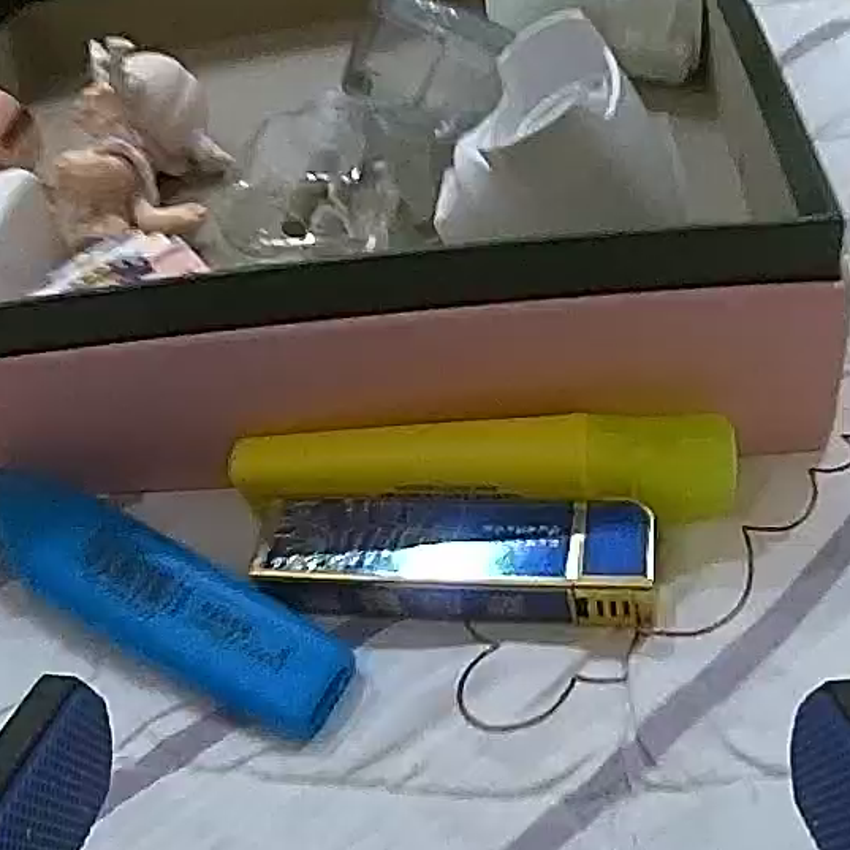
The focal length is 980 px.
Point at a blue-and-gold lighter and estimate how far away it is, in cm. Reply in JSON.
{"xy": [455, 557], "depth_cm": 18.2}
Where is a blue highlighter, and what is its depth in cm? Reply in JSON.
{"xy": [163, 610], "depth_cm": 18.5}
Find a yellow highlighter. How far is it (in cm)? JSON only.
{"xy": [478, 467], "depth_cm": 18.8}
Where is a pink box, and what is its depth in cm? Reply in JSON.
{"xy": [306, 375], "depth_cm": 18.9}
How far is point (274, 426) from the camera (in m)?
0.20
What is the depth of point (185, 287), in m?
0.18
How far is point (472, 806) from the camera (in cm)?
16.0
